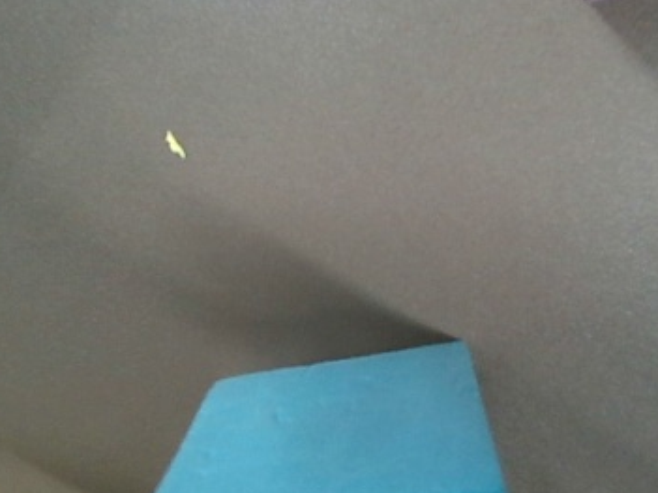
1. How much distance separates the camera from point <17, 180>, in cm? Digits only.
16.4
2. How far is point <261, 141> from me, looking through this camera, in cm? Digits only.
15.8
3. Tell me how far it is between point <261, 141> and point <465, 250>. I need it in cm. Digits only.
5.0
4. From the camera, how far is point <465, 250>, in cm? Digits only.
15.9
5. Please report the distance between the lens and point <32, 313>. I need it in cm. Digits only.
17.1
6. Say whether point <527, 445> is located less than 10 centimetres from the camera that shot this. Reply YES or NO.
NO
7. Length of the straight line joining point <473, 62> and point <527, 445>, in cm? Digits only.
8.9
